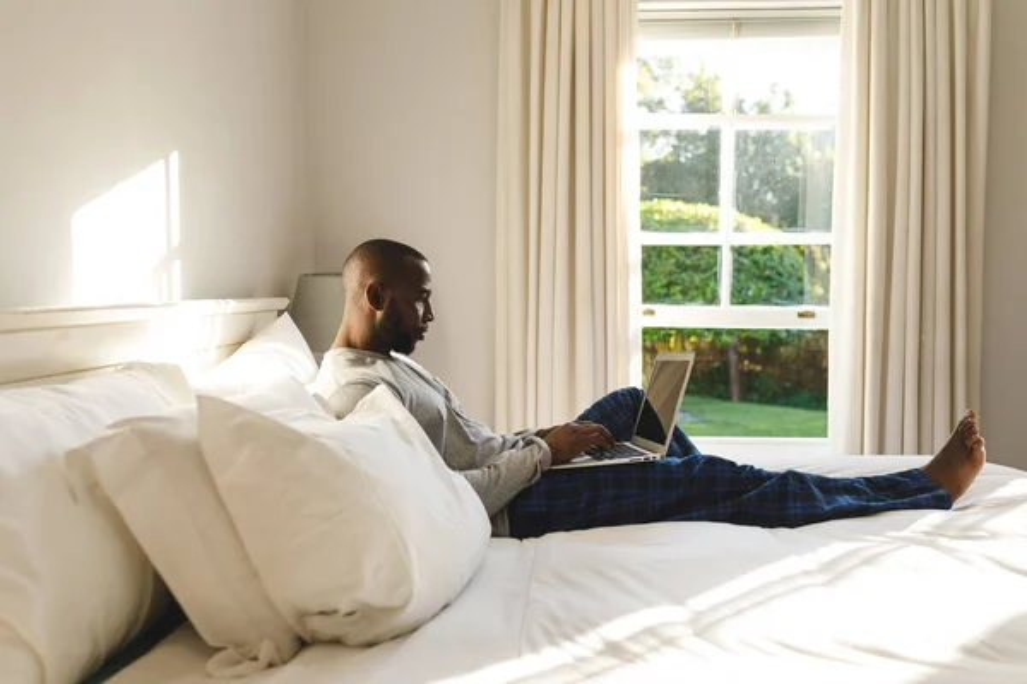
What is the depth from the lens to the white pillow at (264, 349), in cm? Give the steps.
Edge pixels: (197, 390), (292, 319)
True size parallel to the image plane ≈ 27.8 cm
Size in pixels = √((292 - 197)² + (390 - 319)²) = 119 px
Focal length ≈ 1030 px
Depth = focal length × true size / size in pixels = 1030 × 27.8 / 119 = 240.6 cm
